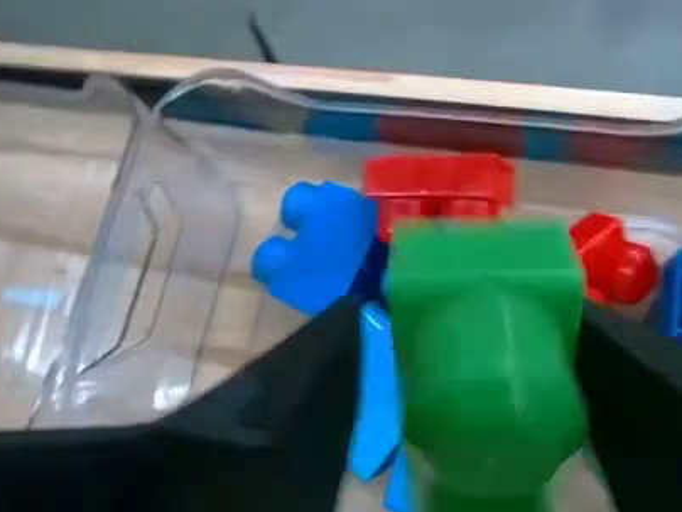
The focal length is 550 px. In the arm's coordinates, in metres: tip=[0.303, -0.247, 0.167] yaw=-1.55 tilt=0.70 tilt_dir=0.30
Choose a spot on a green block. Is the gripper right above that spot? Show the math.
Green block: at (483, 347)
Going straight down, the gripper lands at: (470, 316)
Offset right in the image ≈ 0.006 m
Offset up in the image ≈ -0.009 m
Image right, in the arm's axes = (cos(yaw), sin(yaw)) = (cos(-1.55), sin(-1.55)) = (0.021, -1.000)
Image up, in the arm's axes = (-sin(yaw), cos(yaw)) = (1.000, 0.021)
Move = offset right × image right + offset up × image up = 0.006 × (0.021, -1.000) + (-0.009) × (1.000, 0.021) = (-0.009, -0.006) m
Target = tip + move = (0.303, -0.247) + (-0.009, -0.006) = (0.294, -0.253) m
Length of the move = √((-0.009)² + (-0.006)²) = 0.011 m
Lined up (within 0.02 m)? 0.011 < 0.02, so yes
